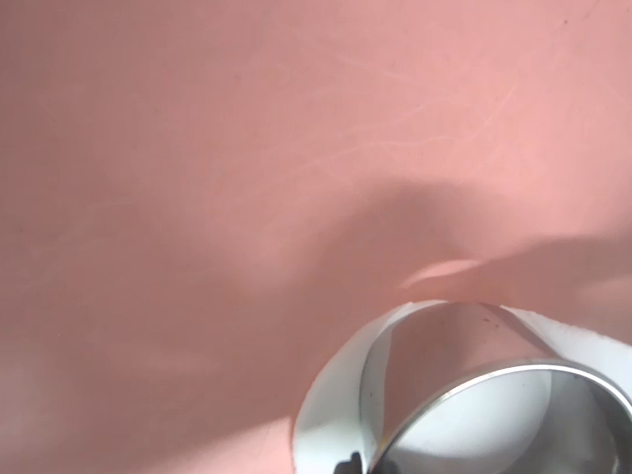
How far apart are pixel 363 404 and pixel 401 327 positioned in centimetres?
2.2

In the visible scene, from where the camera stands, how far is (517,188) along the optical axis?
122mm

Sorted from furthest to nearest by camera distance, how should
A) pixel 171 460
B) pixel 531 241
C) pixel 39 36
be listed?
pixel 531 241, pixel 171 460, pixel 39 36

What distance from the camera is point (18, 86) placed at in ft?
0.251

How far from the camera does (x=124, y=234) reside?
0.282ft

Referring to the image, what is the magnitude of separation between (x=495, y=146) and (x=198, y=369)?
4.06 inches

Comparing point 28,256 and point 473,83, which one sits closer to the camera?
point 28,256

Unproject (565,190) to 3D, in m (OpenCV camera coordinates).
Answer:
(0.091, -0.016, 0.131)

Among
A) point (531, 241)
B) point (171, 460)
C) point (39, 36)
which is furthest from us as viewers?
point (531, 241)

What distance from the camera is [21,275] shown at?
0.081 m

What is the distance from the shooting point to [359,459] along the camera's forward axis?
3.55 inches

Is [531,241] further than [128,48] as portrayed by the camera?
Yes

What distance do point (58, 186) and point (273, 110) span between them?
0.144 ft

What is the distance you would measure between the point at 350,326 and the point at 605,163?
0.116m

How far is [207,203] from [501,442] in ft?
0.358

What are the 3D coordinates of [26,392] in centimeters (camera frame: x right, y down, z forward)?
(-5.8, 3.0, 8.5)

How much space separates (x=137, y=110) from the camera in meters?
0.083

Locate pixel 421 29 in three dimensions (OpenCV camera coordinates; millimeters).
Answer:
(28, -50, 100)

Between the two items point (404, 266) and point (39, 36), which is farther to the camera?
point (404, 266)

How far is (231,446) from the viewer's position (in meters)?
0.103

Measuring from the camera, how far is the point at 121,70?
81 millimetres

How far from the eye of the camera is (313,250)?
0.332ft
